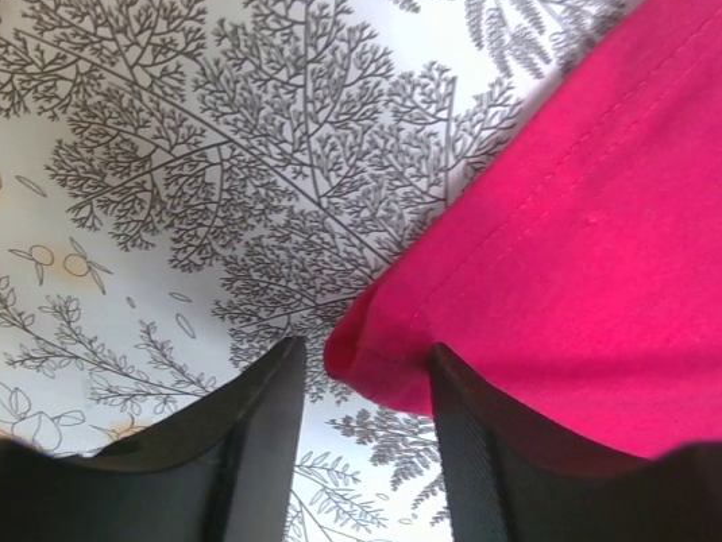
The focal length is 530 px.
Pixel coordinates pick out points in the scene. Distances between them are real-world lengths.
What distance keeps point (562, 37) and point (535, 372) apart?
92 mm

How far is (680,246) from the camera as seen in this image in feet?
0.454

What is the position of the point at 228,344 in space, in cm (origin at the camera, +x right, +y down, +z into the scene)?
(-3.9, 2.2, 15.6)

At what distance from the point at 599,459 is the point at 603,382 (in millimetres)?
101

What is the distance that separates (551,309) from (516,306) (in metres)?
0.010

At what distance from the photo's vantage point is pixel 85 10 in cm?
11.5

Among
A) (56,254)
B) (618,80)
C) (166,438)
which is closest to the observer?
(166,438)

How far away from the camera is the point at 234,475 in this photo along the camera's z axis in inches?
3.01

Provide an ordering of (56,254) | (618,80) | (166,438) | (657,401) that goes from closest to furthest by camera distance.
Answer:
1. (166,438)
2. (618,80)
3. (56,254)
4. (657,401)

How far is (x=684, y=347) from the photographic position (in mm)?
154

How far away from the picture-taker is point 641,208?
133mm

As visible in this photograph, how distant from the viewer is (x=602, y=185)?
13.0 centimetres

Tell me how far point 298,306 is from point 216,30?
72 millimetres

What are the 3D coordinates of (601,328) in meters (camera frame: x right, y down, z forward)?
(0.069, 0.017, 0.151)

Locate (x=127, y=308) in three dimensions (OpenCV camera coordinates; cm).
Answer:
(-6.6, 1.1, 15.0)

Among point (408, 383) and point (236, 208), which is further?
point (408, 383)

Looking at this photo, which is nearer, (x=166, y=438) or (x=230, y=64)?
(x=166, y=438)

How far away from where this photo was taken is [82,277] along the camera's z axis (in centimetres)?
14.5

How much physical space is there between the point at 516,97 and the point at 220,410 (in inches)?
3.70

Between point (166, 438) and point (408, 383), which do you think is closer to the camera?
point (166, 438)

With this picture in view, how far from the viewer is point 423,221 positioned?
13.8cm

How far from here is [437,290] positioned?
143 mm

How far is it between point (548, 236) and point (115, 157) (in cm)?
11.0
